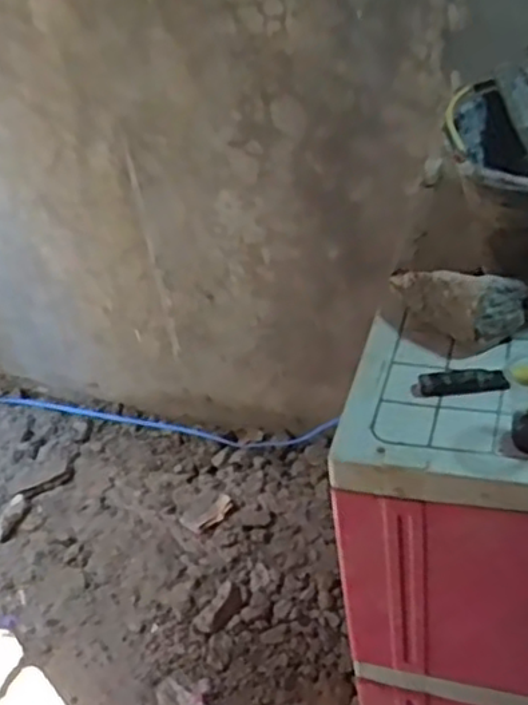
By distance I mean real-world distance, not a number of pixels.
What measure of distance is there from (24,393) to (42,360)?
15.5 cm

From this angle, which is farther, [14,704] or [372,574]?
[14,704]

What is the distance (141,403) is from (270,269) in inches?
27.86

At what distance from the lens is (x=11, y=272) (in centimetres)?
224.0

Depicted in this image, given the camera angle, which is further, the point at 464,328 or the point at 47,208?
the point at 47,208

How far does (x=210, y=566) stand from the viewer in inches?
73.83

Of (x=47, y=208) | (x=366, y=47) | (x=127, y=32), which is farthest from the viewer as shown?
(x=47, y=208)

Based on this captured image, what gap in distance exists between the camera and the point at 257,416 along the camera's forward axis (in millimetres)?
2147

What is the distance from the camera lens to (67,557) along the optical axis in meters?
1.993

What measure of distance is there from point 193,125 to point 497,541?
110.9cm

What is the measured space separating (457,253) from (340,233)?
57.5 cm

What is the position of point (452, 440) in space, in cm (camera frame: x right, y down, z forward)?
(20.3, 9.6, 87.5)

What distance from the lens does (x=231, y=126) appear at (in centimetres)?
164.3

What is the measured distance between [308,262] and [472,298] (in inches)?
33.22

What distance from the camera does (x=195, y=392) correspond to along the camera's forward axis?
2.211 m

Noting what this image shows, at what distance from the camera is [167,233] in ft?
6.221

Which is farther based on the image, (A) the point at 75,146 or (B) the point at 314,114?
(A) the point at 75,146

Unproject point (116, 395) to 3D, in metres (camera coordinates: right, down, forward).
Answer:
(-0.426, 0.127, 2.366)

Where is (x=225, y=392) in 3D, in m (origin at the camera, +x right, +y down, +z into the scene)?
(-0.102, 0.109, 2.149)

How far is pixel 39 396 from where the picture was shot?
2.501 metres

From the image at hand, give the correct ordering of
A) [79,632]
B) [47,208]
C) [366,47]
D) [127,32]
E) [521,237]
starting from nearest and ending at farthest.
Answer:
[521,237] < [366,47] < [127,32] < [79,632] < [47,208]

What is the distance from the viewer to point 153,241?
1.928 meters

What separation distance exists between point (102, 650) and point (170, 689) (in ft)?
0.654
